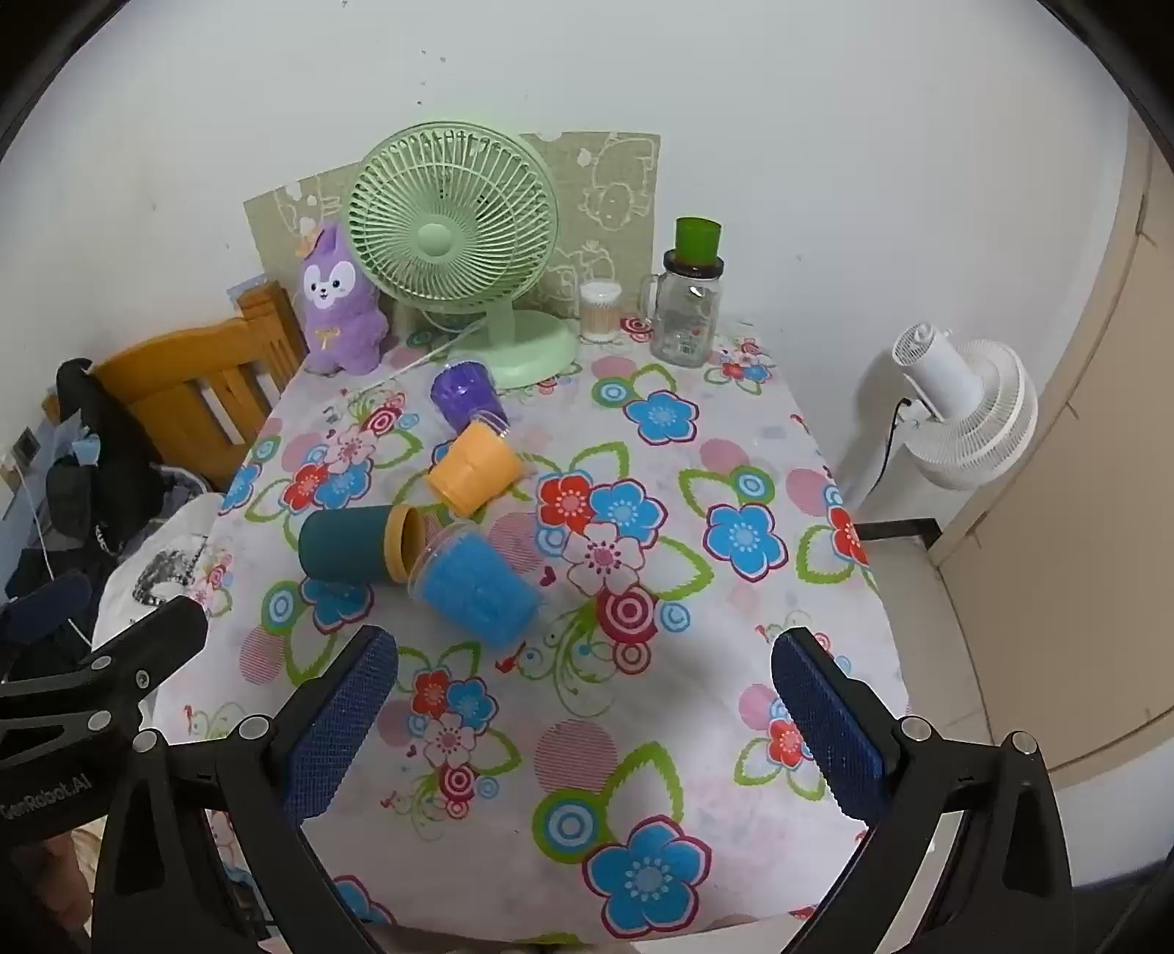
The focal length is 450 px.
Going by the picture, should the purple plush toy be shifted right or left to make it more off-centre?
Answer: left
A tight bounding box around the white floor fan near (968, 425) must grow to also include the purple plush toy. Which side edge has to be pushed outward, the left or right one?
Answer: left
Suppose the image is mirrored top-to-bottom; is the purple plush toy then positioned higher in it than the orange cup near (478, 465)?
Answer: no
